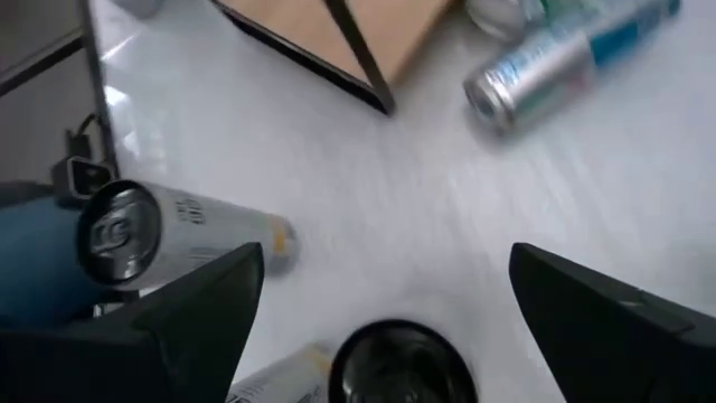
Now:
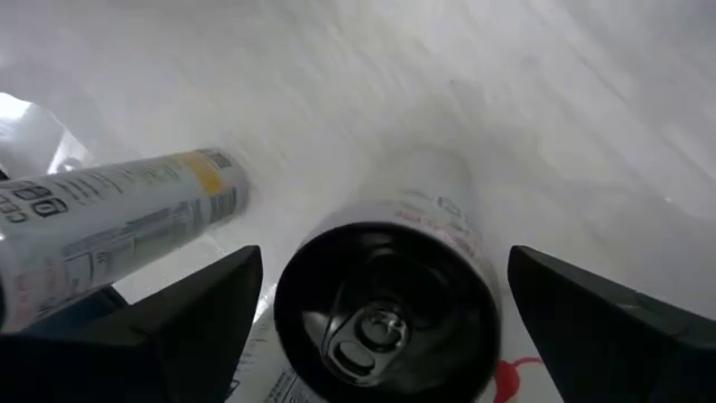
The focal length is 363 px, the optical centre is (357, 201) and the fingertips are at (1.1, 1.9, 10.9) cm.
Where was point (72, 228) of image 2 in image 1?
[201, 237]
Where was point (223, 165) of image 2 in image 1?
[290, 236]
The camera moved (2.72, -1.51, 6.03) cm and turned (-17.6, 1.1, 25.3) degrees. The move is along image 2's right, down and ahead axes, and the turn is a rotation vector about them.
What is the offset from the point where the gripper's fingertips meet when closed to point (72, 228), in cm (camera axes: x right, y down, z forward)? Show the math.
Same point in image 1: (201, 237)
Lens distortion: small
With the camera's turn undone = (201, 237) rotated by (17.6, -1.1, -25.3) degrees = (201, 193)
Parallax in x = 201 - 72 = 129 px
Pixels from centre = 201 - 357 = -156 px
Depth = (focal length * move right - pixels from centre * move ahead) / parallax = (363 * 2.72 - (-156) * 6.03) / 129 = (987.36 - (-940.68)) / 129 = 1928.04 / 129 = 14.9 cm
Right of the camera = (x - centre x) * depth / focal length = (72 - 357) * 14.9 / 363 = -11.7 cm
Down from the camera = (y - centre y) * depth / focal length = (228 - 201) * 14.9 / 363 = 1.1 cm
From the fingertips = (right, down, depth) - fingertips = (-11.7, 1.1, 14.9) - (1.1, 1.9, 10.9) = (-12.8, -0.8, 4.0) cm
Between the fingers? no
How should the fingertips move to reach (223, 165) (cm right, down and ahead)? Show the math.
Same point in image 1: (290, 236)
Lens distortion: small
With the camera's turn undone = (290, 236) rotated by (17.6, -1.1, -25.3) degrees = (280, 154)
Parallax in x = 280 - 223 = 57 px
Pixels from centre = 280 - 357 = -77 px
Depth = (focal length * move right - pixels from centre * move ahead) / parallax = (363 * 2.72 - (-77) * 6.03) / 57 = (987.36 - (-464.31)) / 57 = 1451.67 / 57 = 25.5 cm
Right of the camera = (x - centre x) * depth / focal length = (223 - 357) * 25.5 / 363 = -9.4 cm
Down from the camera = (y - centre y) * depth / focal length = (165 - 201) * 25.5 / 363 = -2.5 cm
From the fingertips = (right, down, depth) - fingertips = (-9.4, -2.5, 25.5) - (1.1, 1.9, 10.9) = (-10.5, -4.4, 14.6) cm
Between the fingers? no
